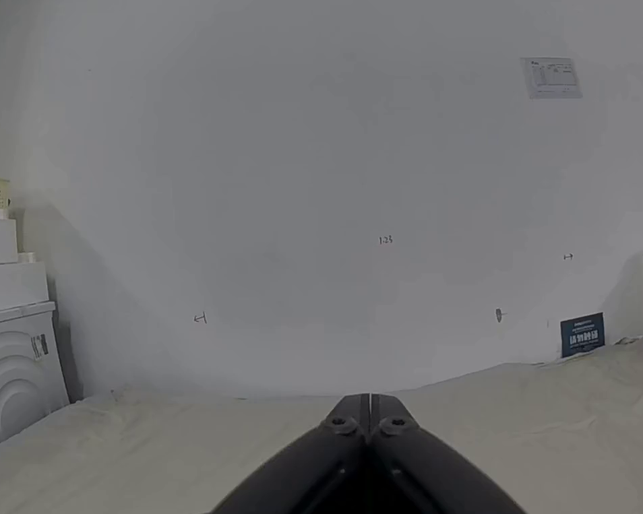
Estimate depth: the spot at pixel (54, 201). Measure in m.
1.343
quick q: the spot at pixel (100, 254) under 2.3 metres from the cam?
yes
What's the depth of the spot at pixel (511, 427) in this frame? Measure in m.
0.715
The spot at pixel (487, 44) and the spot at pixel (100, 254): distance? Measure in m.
1.596
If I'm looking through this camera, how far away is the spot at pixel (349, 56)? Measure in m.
1.162
